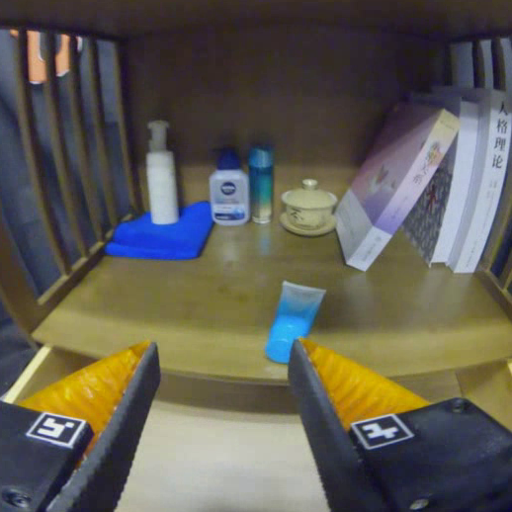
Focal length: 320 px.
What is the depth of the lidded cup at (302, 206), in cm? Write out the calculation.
Physical size ≈ 7.3 cm
Edge pixels: (283, 205), (333, 209)
Size in the image = √((333 − 283)² + (209 − 205)²) = 50 px
Distance = focal length × physical size / size in the image = 320 × 7.3 / 50 = 46.7 cm
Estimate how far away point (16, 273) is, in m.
0.259
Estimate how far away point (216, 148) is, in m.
0.500
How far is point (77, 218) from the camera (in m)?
0.378
